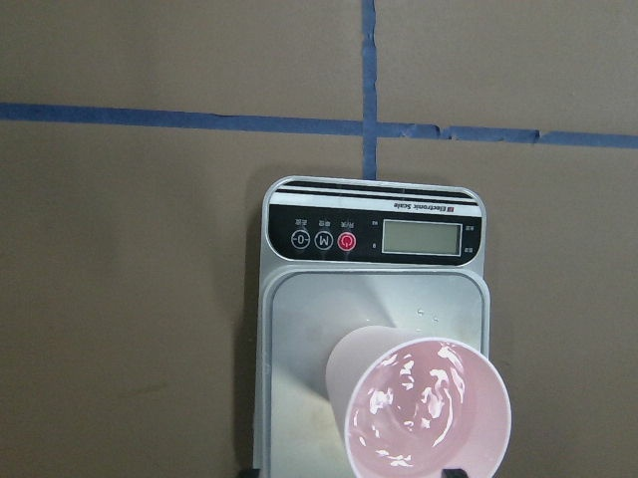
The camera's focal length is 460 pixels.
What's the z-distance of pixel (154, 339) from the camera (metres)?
0.289 metres
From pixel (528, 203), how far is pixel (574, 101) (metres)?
0.085 metres
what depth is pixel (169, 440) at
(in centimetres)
29.2 centimetres
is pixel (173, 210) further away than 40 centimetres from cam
No
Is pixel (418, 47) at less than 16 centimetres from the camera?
No
